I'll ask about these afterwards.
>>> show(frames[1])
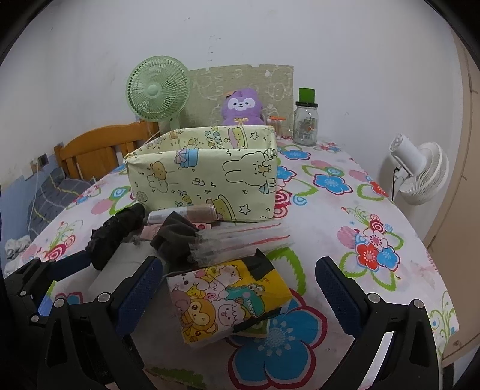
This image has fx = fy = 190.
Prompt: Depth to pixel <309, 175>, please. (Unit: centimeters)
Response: 35.5 cm.

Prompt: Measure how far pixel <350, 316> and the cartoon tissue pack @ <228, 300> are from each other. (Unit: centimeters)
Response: 6.9 cm.

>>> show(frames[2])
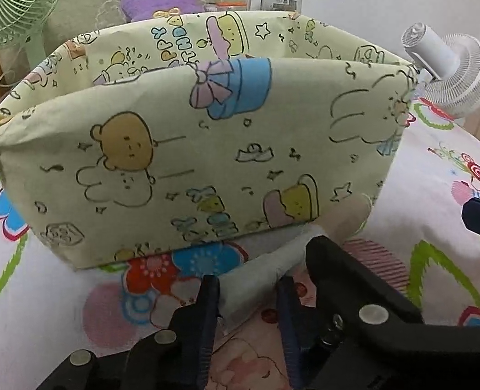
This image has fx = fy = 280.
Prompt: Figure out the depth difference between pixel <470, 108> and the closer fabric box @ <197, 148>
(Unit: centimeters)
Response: 42.2 cm.

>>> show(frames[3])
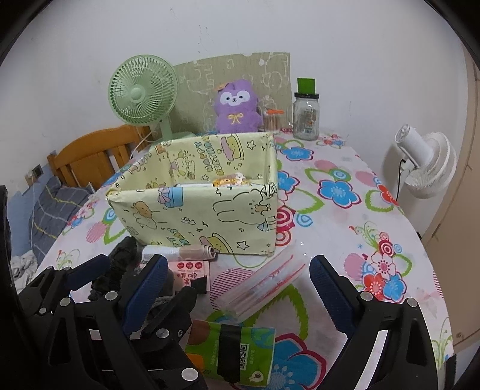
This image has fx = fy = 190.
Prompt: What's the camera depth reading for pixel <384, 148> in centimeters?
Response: 57.7 cm.

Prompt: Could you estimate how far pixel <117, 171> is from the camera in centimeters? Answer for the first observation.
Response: 45.5 cm.

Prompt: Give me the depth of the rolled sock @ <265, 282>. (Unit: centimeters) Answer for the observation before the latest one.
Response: 11.1 cm.

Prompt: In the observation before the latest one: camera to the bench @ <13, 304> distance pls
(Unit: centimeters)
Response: 11.9 cm.

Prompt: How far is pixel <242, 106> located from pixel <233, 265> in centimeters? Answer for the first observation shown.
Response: 55.3 cm.

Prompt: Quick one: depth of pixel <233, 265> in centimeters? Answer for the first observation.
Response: 12.7 cm.

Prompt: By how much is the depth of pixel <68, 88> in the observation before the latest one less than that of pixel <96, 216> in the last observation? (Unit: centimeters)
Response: 15.6 cm.

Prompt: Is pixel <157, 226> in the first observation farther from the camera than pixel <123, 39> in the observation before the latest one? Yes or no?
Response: Yes.

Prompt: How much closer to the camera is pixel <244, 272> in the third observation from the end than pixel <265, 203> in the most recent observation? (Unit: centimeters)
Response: 3.7 cm.

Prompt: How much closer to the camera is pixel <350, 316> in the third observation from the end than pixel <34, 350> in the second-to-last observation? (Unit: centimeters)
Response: 4.1 cm.

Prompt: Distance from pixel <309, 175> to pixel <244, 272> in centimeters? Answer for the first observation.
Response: 29.5 cm.

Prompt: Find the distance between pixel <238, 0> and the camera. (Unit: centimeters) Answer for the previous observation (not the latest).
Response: 50.5 cm.

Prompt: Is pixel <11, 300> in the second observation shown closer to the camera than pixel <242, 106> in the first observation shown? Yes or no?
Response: Yes.

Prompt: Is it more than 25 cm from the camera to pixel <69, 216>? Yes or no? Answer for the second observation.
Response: No.

